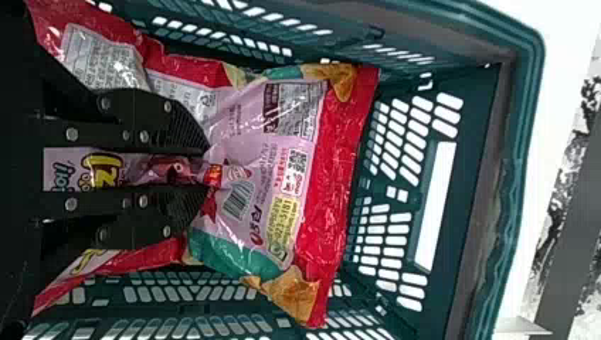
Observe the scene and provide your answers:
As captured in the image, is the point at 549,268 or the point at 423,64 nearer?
the point at 423,64

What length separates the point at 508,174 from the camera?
158mm

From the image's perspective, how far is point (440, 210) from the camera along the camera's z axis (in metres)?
0.361

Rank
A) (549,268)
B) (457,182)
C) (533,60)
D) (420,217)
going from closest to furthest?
(533,60) < (457,182) < (420,217) < (549,268)

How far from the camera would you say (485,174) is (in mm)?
170

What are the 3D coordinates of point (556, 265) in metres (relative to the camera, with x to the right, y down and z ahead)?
(1.365, 0.520, 1.626)

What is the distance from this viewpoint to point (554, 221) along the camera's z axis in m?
1.574

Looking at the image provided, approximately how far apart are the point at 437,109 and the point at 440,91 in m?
0.013

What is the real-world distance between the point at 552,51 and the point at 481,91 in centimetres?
30.4

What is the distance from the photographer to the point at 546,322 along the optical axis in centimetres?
166.3

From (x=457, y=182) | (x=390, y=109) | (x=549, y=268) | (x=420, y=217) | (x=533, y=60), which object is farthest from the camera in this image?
(x=549, y=268)

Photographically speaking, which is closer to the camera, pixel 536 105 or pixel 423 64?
pixel 536 105

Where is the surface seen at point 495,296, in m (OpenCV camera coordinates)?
(0.104, 0.068, 0.162)

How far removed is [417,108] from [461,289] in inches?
5.11

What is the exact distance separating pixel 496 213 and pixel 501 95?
2.49 inches

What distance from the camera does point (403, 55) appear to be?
0.613 ft

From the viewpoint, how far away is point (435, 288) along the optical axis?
19.6 cm

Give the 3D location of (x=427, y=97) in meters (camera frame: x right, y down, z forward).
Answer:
(0.093, -0.053, 0.226)

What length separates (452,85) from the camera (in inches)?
8.01

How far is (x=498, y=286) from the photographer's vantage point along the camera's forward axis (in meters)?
0.161

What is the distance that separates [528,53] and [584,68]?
365 mm

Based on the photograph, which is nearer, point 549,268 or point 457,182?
point 457,182

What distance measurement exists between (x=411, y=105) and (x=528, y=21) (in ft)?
0.834
